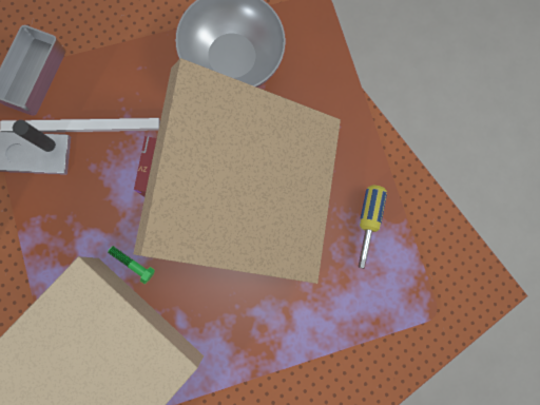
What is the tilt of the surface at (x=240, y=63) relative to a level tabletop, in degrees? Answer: 0°
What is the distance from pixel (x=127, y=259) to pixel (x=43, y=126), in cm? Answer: 17 centimetres
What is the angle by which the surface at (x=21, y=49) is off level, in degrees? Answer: 89°
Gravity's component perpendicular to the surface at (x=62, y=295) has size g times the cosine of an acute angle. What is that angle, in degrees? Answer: 0°
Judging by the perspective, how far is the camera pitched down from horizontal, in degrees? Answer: 81°
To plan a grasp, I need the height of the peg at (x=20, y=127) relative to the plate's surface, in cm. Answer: 6 centimetres
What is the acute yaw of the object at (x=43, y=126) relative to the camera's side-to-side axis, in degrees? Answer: 2°
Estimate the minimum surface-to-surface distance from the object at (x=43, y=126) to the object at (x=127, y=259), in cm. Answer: 13 centimetres
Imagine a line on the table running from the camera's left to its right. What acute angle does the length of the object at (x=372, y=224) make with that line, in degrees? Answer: 77°
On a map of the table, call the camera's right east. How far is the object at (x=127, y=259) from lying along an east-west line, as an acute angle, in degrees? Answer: 35°
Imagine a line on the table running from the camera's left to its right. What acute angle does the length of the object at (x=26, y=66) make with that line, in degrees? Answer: 70°
